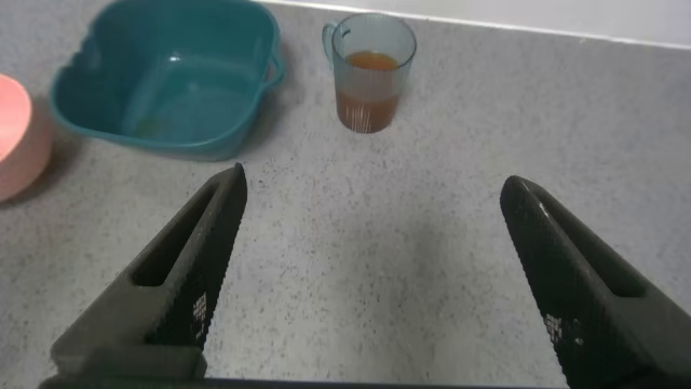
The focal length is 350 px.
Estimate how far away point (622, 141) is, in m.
0.43
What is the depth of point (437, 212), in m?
0.38
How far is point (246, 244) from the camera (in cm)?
36.1
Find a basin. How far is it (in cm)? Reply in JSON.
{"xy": [173, 75], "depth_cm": 45.3}
